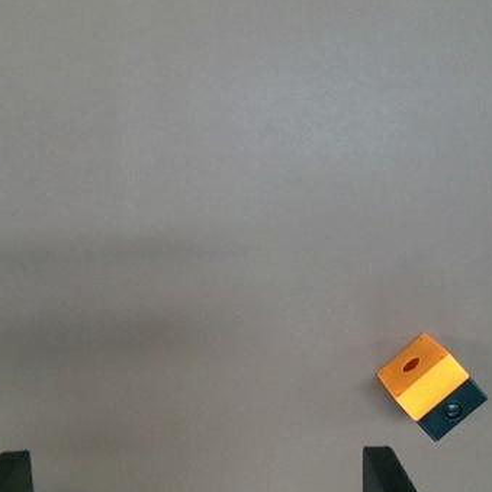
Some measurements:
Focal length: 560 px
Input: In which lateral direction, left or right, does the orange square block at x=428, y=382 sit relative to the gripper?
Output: right
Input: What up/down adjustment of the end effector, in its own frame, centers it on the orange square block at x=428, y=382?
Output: down 4.4 inches
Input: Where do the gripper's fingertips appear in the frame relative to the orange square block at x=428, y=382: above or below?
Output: below
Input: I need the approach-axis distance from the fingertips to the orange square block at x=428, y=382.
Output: around 14.8 inches
